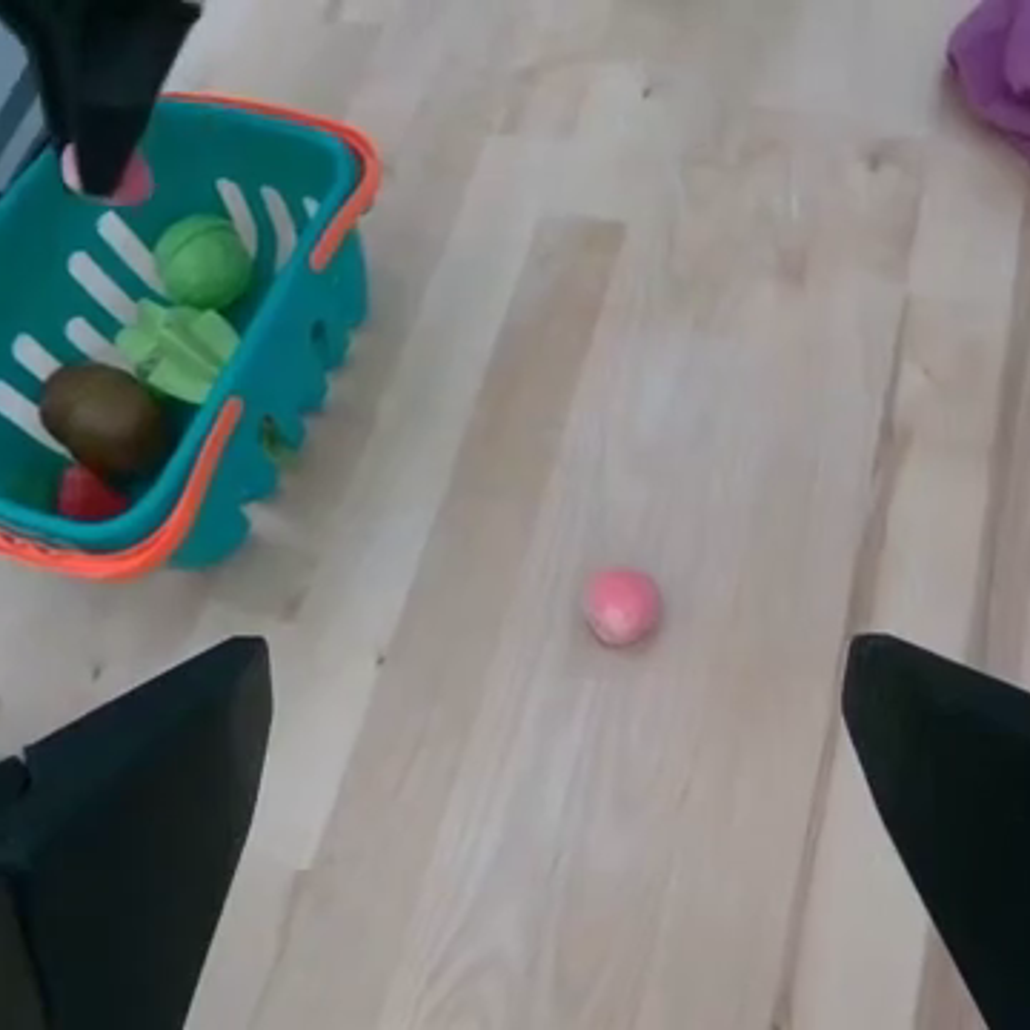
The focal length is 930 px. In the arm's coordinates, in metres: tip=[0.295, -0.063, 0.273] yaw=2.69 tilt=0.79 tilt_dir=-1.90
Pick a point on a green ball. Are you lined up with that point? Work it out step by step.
Green ball: pixel (204, 261)
Spot straight below the gripper: (601, 869)
Offset right in the image ≈ -0.184 m
Offset up in the image ≈ 0.291 m
Image right, in the arm's axes = (cos(yaw), sin(yaw)) = (cos(2.69), sin(2.69)) = (-0.900, 0.436)
Image up, in the arm's axes = (-sin(yaw), cos(yaw)) = (-0.436, -0.900)
Move = offset right × image right + offset up × image up = -0.184 × (-0.900, 0.436) + 0.291 × (-0.436, -0.900) = (0.039, -0.342) m
New position = tip + move = (0.295, -0.063) + (0.039, -0.342) = (0.334, -0.405) m
Length of the move = √(0.039² + (-0.342)²) = 0.344 m
Lined up (within 0.02 m)? 0.344 ≥ 0.02, so no
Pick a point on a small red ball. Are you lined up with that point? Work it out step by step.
Small red ball: pixel (619, 596)
Spot straight below the gripper: (601, 869)
Offset right in the image ≈ 0.013 m
Offset up in the image ≈ 0.104 m
Image right, in the arm's axes = (cos(yaw), sin(yaw)) = (cos(2.69), sin(2.69)) = (-0.900, 0.436)
Image up, in the arm's axes = (-sin(yaw), cos(yaw)) = (-0.436, -0.900)
Move = offset right × image right + offset up × image up = 0.013 × (-0.900, 0.436) + 0.104 × (-0.436, -0.900) = (-0.057, -0.088) m
New position = tip + move = (0.295, -0.063) + (-0.057, -0.088) = (0.238, -0.151) m
Length of the move = √((-0.057)² + (-0.088)²) = 0.105 m
Lined up (within 0.02 m)? 0.105 ≥ 0.02, so no
